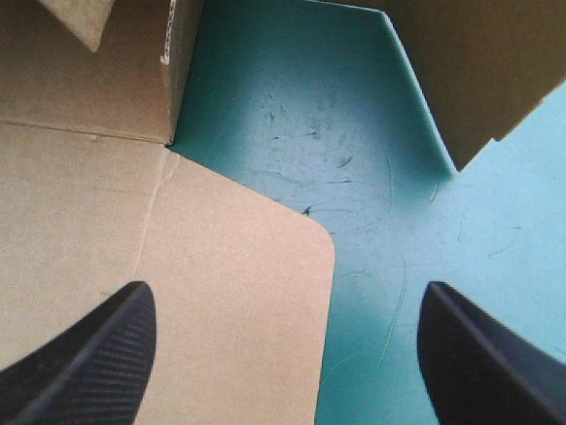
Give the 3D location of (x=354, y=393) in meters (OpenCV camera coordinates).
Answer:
(0.033, 0.084, 0.229)

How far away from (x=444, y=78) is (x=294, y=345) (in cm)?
14.5

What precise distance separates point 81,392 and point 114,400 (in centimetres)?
1.7

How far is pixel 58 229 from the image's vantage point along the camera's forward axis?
0.827ft

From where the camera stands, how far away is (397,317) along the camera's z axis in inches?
9.18

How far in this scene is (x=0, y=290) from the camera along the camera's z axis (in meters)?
0.248

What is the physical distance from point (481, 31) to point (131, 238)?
0.187 metres

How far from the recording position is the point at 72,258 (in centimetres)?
24.9

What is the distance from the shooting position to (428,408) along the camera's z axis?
225mm

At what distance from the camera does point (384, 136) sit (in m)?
0.250

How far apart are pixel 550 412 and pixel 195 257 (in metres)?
0.194

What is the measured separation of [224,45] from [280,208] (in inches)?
3.90

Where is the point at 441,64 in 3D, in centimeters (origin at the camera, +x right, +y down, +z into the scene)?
(7.4, -7.0, 22.5)

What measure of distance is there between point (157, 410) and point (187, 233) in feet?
0.275

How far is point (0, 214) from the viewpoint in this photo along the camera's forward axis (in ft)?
0.840

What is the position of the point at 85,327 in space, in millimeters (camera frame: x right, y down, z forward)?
(-38, 22, 95)

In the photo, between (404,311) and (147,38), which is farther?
(147,38)

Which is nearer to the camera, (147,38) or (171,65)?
(171,65)

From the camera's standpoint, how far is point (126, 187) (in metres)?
0.254

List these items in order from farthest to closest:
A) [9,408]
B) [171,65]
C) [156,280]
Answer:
[156,280] > [171,65] > [9,408]

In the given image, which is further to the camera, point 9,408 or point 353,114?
point 353,114

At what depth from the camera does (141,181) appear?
0.254 meters

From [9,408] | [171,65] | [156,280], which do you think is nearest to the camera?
[9,408]
